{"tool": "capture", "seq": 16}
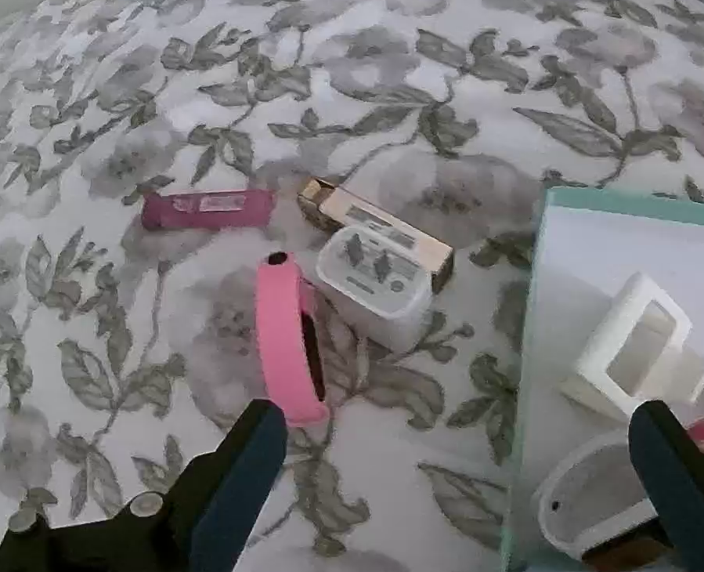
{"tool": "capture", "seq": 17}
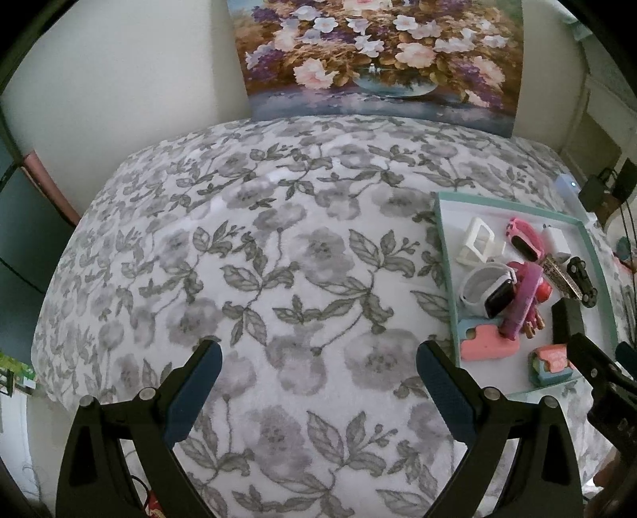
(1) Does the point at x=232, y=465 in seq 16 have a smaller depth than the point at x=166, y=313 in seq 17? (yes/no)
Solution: yes
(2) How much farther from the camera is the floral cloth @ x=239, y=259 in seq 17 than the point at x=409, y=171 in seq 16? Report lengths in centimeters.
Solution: 4.1
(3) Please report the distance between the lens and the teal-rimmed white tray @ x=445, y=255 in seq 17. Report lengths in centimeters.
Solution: 22.6
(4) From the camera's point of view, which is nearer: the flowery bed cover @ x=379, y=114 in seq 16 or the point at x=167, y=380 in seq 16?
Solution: point at x=167, y=380 in seq 16
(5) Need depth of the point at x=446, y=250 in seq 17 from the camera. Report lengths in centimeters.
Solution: 21.9
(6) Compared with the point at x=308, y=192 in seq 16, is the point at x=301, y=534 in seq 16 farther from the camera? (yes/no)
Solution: no
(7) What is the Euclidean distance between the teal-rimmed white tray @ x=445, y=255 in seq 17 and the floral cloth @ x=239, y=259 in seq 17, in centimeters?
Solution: 23.0
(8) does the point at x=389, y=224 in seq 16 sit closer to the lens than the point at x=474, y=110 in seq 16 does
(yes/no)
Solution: yes
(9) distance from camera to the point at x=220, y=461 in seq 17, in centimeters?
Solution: 17.0
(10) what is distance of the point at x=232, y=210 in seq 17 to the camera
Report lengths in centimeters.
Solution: 32.2
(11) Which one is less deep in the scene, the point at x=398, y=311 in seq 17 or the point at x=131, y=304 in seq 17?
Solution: point at x=398, y=311 in seq 17
